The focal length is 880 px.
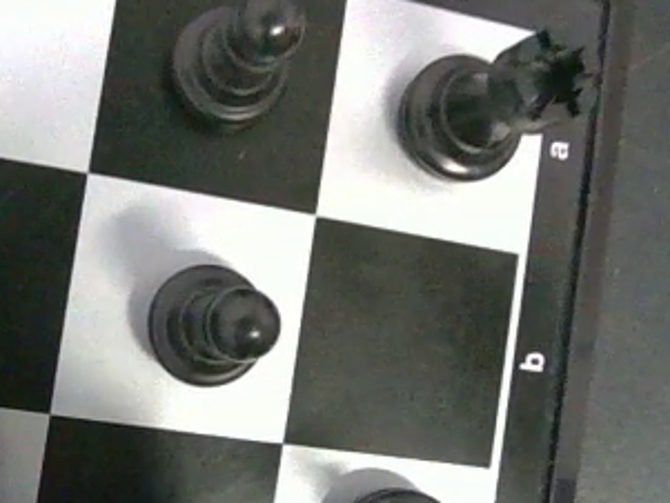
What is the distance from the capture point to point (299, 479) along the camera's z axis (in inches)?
4.63

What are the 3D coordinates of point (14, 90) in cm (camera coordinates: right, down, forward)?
(-4.1, -2.1, 10.8)

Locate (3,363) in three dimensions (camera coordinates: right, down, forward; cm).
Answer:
(-4.2, 1.4, 10.5)

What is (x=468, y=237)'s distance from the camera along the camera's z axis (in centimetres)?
12.9

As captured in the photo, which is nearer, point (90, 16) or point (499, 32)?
point (90, 16)

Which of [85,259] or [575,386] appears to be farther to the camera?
[575,386]

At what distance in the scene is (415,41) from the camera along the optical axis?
128 mm

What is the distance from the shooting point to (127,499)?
10.9 centimetres

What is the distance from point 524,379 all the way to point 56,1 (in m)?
0.084

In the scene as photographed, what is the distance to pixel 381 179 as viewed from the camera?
0.125 metres

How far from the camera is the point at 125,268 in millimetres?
111

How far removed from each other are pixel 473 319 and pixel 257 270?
0.033 metres

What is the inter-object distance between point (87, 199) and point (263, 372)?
0.033 meters

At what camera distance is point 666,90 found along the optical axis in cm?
16.2

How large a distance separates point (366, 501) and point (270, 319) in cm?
3.7

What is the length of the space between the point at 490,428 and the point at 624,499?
41 millimetres

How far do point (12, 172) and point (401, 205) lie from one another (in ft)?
0.175

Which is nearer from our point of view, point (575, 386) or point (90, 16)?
point (90, 16)

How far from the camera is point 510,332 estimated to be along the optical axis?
131mm

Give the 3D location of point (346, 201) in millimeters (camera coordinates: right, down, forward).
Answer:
(1, -7, 123)

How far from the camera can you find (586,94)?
104mm
